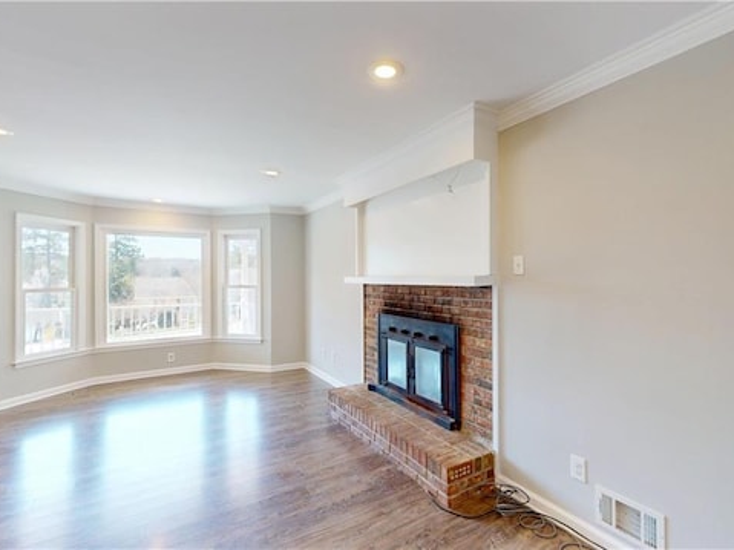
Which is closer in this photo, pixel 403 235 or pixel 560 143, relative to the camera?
pixel 560 143

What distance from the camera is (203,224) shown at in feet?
19.8

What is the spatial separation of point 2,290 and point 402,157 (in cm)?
429

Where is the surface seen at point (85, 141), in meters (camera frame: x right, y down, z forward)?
(-2.03, -0.96, 3.13)

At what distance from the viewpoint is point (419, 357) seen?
3.35 meters

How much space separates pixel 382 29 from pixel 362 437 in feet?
9.48

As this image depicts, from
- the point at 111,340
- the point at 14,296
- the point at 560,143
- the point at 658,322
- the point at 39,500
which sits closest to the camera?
the point at 658,322

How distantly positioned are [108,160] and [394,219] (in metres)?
2.46

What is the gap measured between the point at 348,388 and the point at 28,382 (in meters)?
3.54

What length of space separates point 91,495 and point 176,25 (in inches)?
107

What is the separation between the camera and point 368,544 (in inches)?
83.5

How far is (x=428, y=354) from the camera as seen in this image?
3228 millimetres

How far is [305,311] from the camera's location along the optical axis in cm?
606

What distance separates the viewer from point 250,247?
6.12 m

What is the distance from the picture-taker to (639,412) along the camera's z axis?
72.2 inches

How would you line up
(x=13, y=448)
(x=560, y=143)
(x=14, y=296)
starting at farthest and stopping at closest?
(x=14, y=296), (x=13, y=448), (x=560, y=143)

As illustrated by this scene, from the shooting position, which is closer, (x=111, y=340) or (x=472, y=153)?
(x=472, y=153)

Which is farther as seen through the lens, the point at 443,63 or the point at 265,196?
the point at 265,196

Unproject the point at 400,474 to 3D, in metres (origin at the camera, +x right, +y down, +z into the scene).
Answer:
(0.24, 1.37, 2.83)

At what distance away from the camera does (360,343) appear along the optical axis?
4.49 m

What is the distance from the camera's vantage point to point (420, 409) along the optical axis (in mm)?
3267

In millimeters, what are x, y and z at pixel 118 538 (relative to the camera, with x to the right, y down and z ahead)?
(-1285, 1375, 2241)

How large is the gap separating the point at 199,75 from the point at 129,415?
3.46 meters
